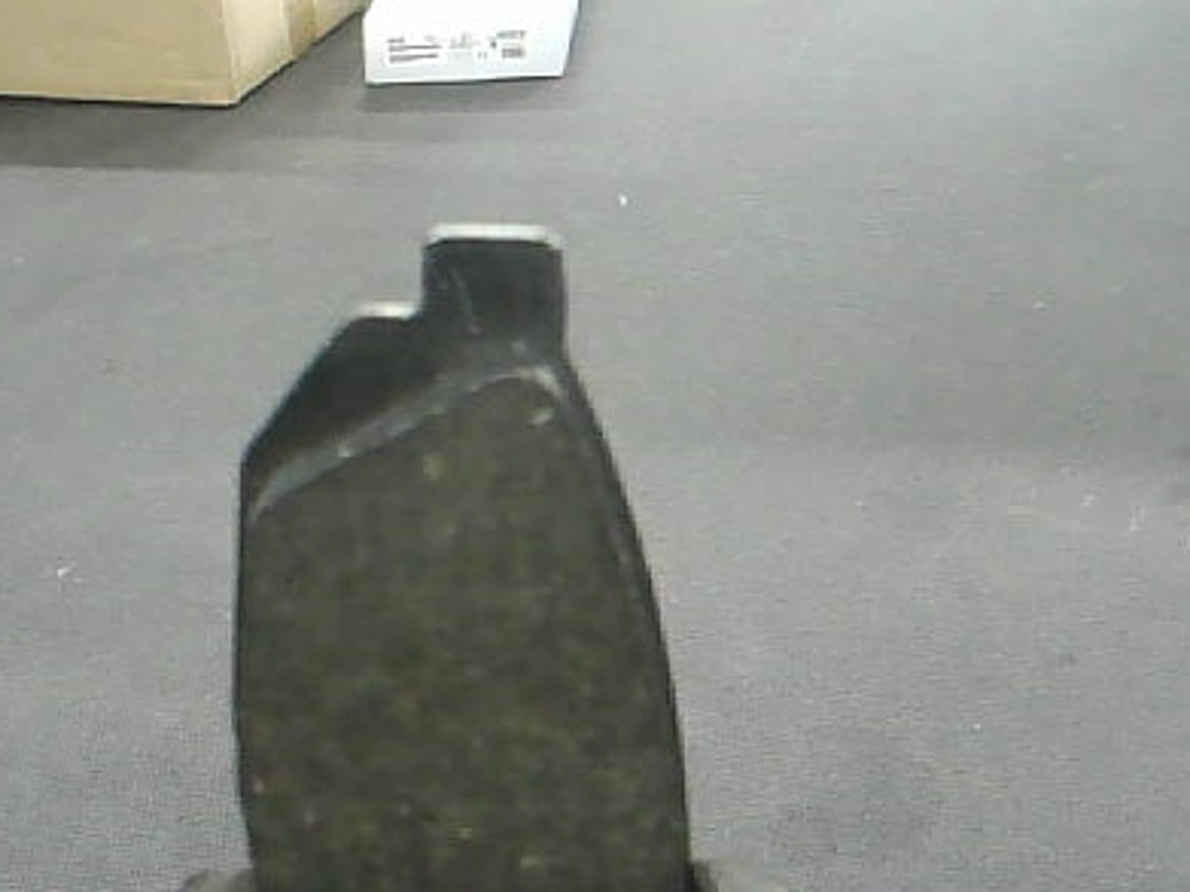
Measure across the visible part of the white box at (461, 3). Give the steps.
Real size: about 14.3 cm
Edges: (375, 3), (576, 3)
Size in the image = 576 - 375 = 201 px
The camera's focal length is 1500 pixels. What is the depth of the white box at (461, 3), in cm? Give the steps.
Depth = focal length * real size / size in the image = 1500 * 14.3 / 201 = 106.7 cm
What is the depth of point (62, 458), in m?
0.678
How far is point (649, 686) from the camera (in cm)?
11.5
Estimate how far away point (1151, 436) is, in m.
0.625
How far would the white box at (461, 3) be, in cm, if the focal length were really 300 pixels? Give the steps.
Depth = focal length * real size / size in the image = 300 * 14.3 / 201 = 21.3 cm
